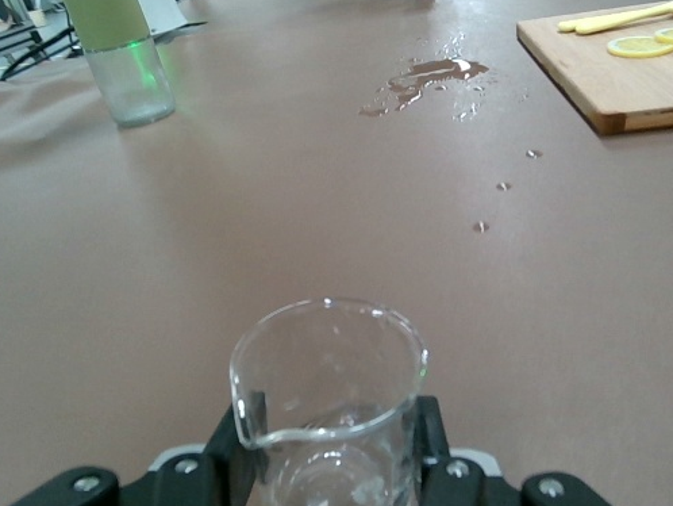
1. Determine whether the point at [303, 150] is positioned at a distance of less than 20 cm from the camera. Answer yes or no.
No.
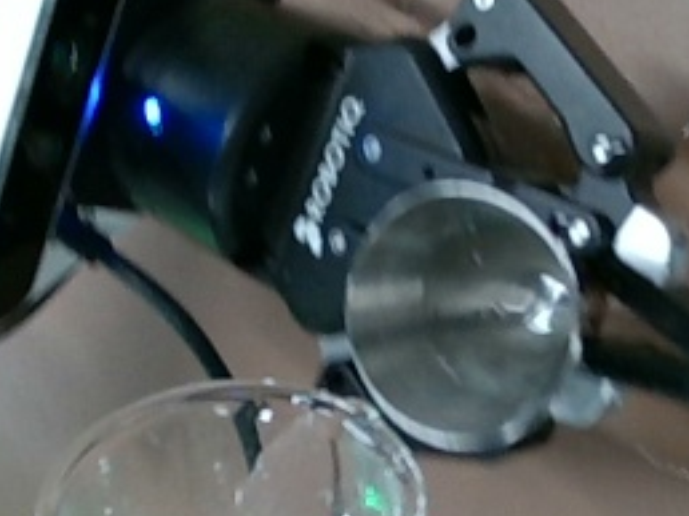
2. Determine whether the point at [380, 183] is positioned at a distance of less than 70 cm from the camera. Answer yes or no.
Yes.
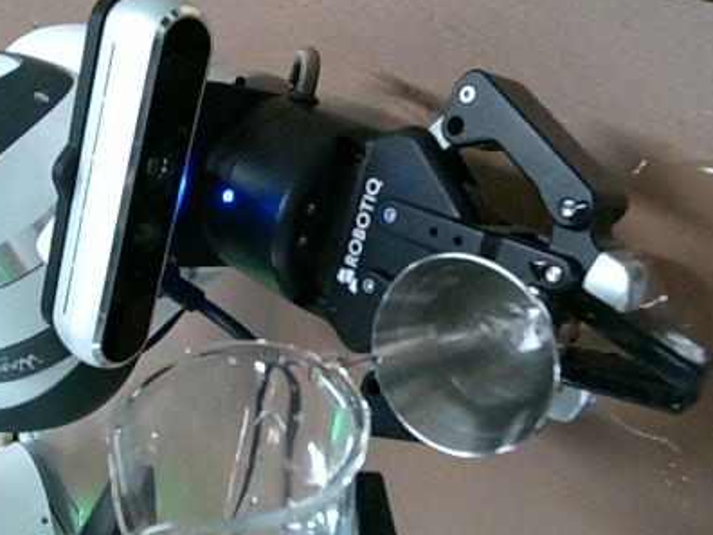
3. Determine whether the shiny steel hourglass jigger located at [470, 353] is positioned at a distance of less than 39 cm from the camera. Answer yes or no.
Yes.
